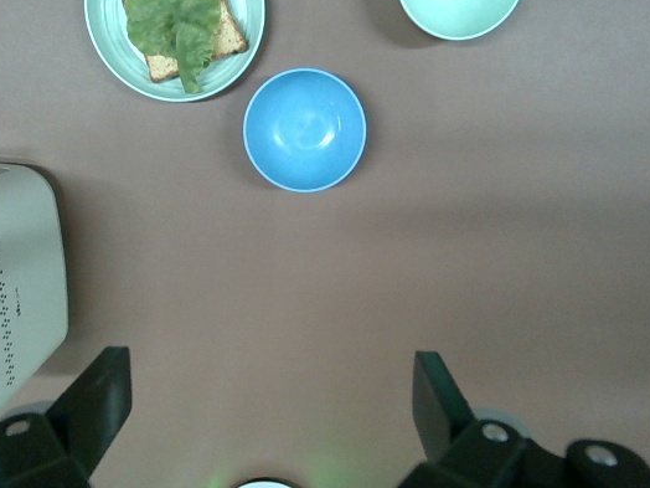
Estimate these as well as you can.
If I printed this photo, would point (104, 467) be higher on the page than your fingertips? no
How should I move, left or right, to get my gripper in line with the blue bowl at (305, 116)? right
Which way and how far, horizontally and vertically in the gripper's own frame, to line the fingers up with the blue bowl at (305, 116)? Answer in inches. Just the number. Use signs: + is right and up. [1, 5]
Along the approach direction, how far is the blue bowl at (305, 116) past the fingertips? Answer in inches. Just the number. 16
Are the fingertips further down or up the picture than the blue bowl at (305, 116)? down
